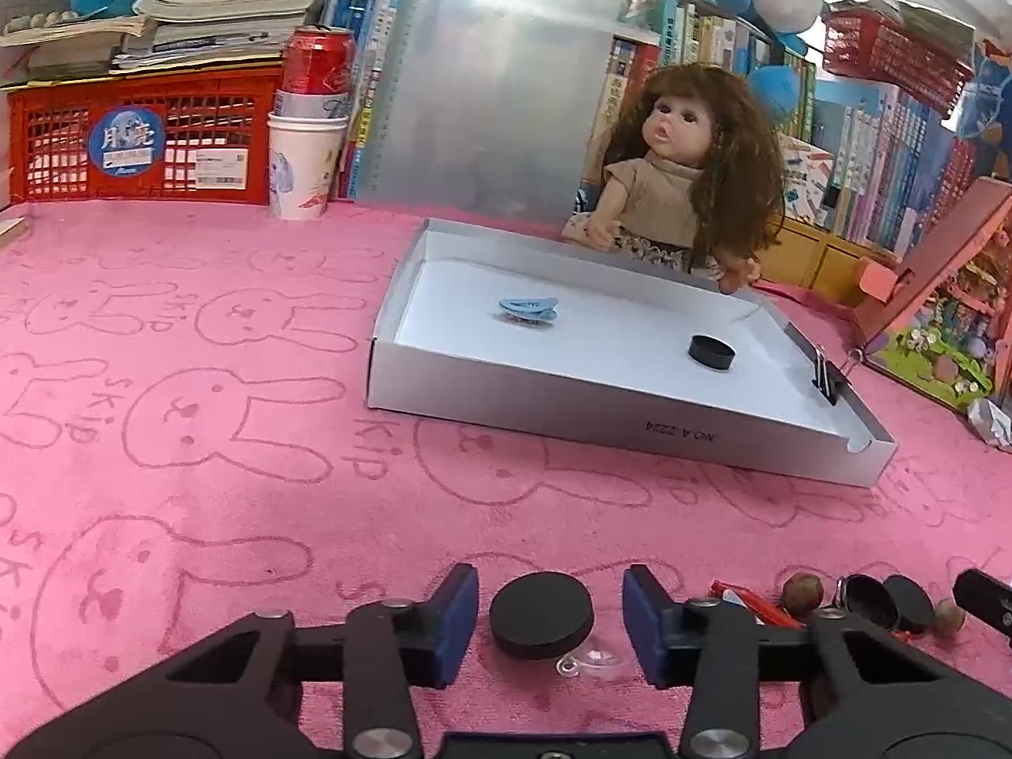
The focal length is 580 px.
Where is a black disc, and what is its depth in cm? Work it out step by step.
Position in the image: (542, 614)
Endpoints: (489, 615), (593, 615)
Apparent span = 593 - 489 = 104 px
Physical span ~ 3.3 cm
Distance from the camera = focal length * physical span / apparent span = 580 * 3.3 / 104 = 18.4 cm
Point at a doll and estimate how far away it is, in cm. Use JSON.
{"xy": [692, 194], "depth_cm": 49.8}
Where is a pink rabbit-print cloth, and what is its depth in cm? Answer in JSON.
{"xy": [165, 455], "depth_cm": 19.9}
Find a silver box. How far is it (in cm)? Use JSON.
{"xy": [627, 340], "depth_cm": 39.6}
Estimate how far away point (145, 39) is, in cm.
35.0
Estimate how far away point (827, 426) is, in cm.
36.7
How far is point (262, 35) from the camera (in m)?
0.385
